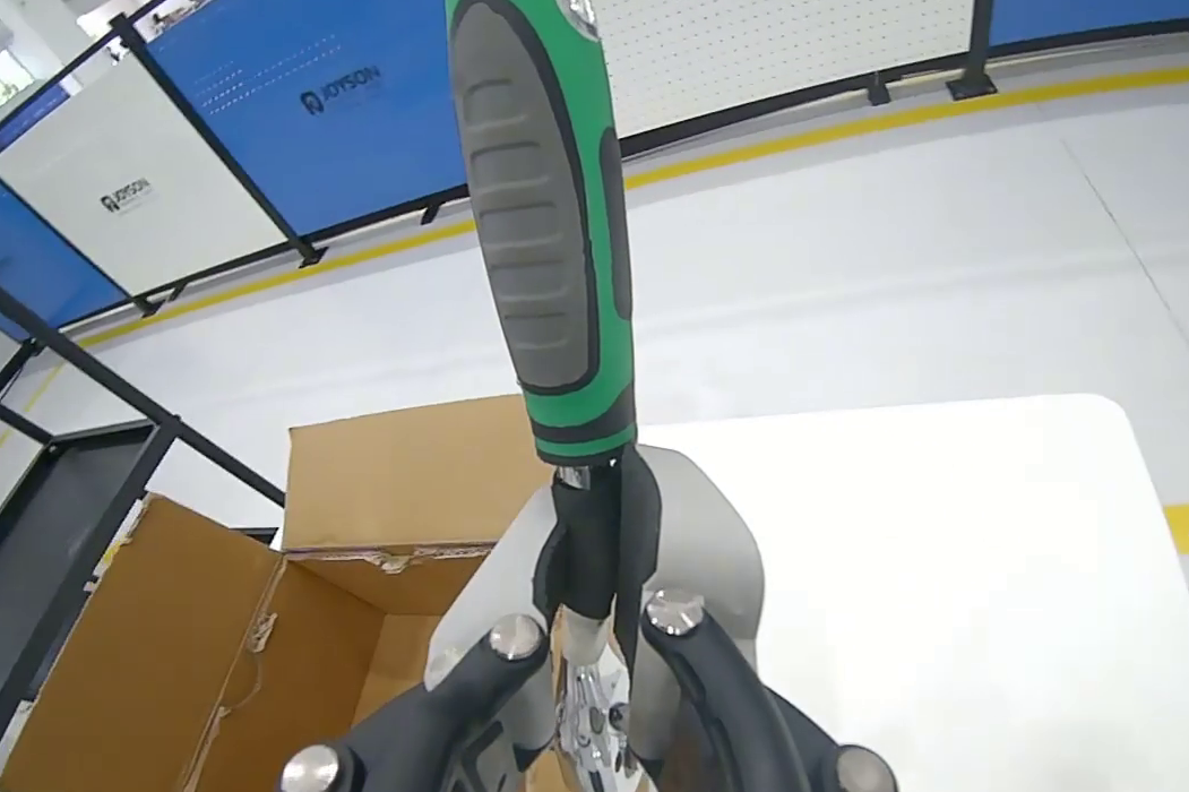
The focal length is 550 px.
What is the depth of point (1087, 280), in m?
1.27
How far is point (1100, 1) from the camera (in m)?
1.48
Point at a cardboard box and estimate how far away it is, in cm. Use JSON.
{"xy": [216, 652], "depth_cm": 45.7}
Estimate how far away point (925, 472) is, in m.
0.50
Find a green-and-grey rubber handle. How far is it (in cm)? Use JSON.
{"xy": [528, 67], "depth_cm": 7.5}
